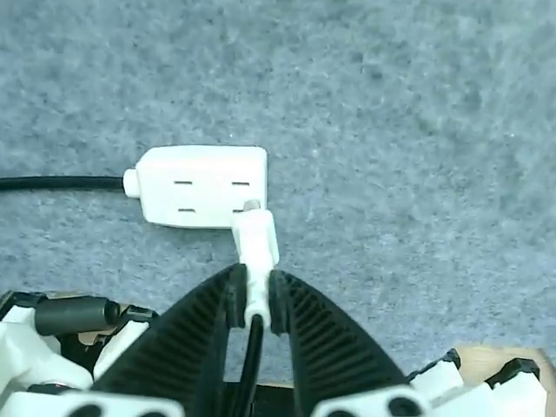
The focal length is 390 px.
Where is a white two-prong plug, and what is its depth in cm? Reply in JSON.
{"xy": [255, 239], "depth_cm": 14.0}
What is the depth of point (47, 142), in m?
0.15
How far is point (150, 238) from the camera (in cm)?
17.9
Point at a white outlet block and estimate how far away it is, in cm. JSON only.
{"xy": [199, 184], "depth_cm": 14.8}
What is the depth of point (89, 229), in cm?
17.5
